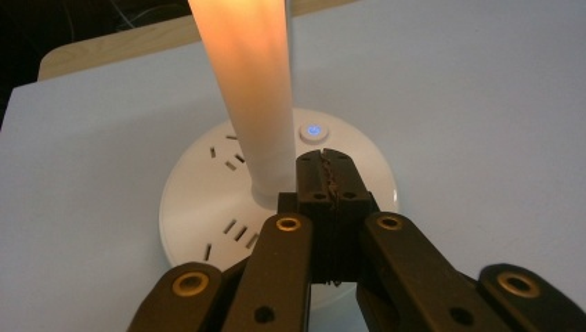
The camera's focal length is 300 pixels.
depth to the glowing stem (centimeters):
9.0
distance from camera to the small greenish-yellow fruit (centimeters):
Not in view
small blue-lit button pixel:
column 313, row 129
